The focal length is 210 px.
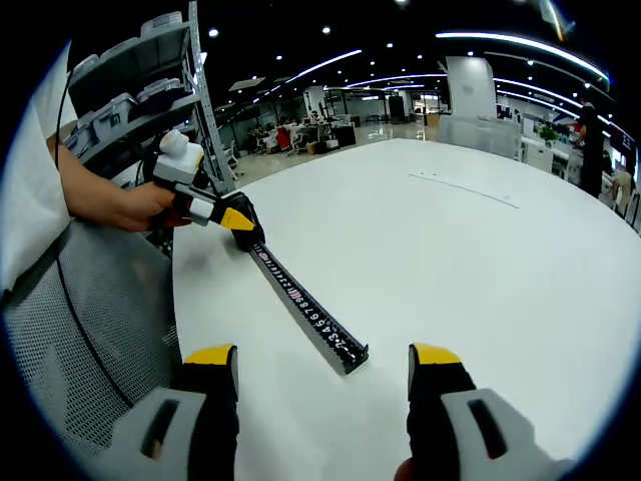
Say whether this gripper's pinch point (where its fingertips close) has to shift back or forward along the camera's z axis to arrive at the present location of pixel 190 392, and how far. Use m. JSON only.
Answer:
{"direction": "back", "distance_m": 0.071}

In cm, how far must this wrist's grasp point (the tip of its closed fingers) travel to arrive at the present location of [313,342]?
6.4

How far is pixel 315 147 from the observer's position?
439.5cm

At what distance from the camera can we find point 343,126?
446.8cm

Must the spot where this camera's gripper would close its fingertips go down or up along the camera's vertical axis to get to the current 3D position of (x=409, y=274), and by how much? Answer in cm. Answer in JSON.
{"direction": "up", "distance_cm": 3.2}

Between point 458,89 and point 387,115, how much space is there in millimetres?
2429

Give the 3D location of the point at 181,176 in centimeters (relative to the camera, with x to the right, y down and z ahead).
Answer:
(-19.6, -9.8, 23.3)

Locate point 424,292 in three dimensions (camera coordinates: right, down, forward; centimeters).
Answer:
(10.7, 4.7, 20.5)

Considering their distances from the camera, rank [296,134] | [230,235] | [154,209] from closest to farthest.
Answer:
[154,209] < [230,235] < [296,134]

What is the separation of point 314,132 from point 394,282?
5.165 metres

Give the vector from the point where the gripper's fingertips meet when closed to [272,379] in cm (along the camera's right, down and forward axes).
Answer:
(-4.9, 5.3, 3.1)

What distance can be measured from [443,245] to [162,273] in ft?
1.555

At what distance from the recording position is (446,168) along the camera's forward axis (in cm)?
51.3

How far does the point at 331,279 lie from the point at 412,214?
0.623 feet

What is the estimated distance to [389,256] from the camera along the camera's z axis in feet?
0.860

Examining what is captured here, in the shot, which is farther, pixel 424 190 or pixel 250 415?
pixel 424 190

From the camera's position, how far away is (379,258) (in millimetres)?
263

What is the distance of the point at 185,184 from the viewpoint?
24.4 centimetres

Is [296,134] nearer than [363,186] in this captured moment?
No

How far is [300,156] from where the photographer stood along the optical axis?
4.369m

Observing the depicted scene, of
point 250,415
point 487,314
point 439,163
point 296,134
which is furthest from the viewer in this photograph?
point 296,134

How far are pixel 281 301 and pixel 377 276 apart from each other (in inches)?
4.45

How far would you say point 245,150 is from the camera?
5539mm

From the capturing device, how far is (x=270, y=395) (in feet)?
0.469

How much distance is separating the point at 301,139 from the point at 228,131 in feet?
8.161

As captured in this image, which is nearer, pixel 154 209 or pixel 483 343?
pixel 483 343

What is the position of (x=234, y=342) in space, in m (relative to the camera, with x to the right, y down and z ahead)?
(-0.093, 0.099, 0.193)
